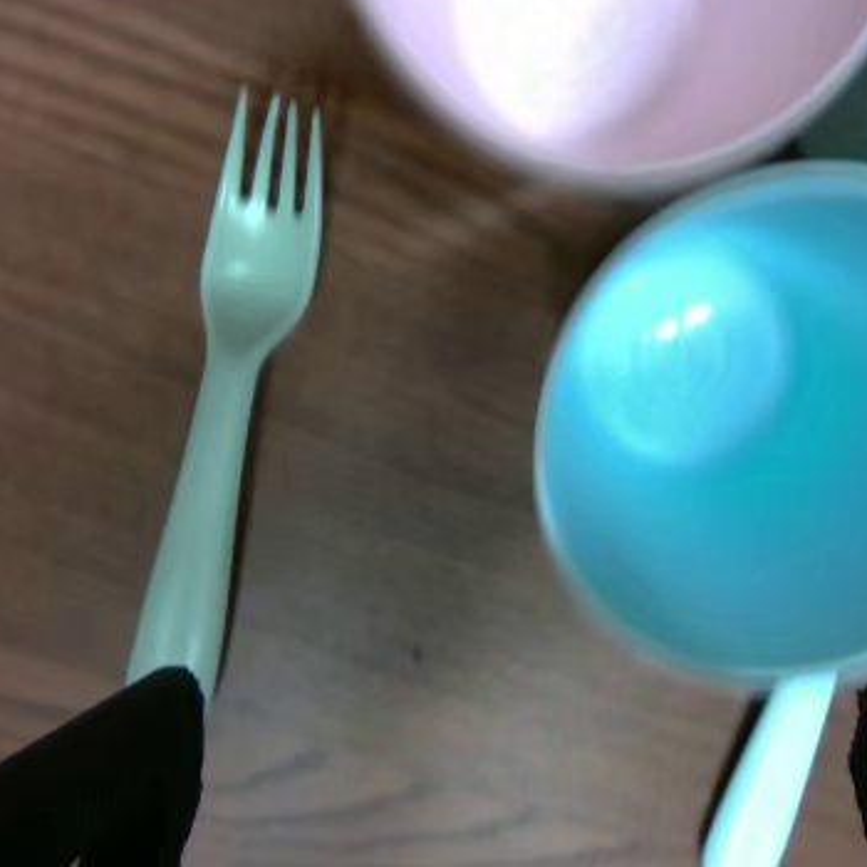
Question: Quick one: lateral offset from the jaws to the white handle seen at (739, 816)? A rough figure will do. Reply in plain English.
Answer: My estimate is 57 millimeters to the right.

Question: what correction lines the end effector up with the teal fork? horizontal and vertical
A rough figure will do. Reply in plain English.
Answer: The move is 61 millimeters to the left and 26 millimeters up.

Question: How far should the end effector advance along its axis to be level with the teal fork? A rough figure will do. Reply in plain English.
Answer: Approximately 109 millimeters.

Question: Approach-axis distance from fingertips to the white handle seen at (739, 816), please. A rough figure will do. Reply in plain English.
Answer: Looks like 80 millimeters.

